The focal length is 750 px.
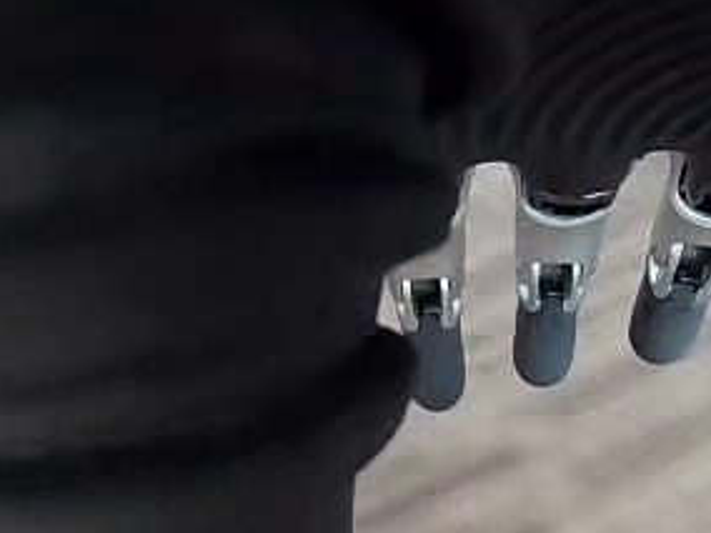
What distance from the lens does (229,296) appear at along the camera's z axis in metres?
0.056

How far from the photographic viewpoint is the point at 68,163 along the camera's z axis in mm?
52

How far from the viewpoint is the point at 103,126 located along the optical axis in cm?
5.2

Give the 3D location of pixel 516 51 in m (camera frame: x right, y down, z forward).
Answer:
(0.015, -0.019, 0.072)

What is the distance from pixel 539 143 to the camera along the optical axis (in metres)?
0.088

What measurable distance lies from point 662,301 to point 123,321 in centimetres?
12.8

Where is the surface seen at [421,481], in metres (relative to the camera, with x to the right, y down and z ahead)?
(0.047, 0.155, 0.530)

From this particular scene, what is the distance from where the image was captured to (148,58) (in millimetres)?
52

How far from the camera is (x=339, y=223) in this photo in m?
0.060

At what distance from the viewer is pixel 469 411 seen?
0.544 meters

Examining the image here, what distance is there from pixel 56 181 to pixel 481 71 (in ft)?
0.124

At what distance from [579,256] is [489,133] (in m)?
0.079

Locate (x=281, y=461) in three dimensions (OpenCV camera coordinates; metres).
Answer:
(-0.006, 0.015, 0.060)

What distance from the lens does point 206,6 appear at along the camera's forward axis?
0.172ft

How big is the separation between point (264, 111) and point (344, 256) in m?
0.012

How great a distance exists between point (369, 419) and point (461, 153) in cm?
2.9

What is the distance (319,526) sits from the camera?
0.065 m
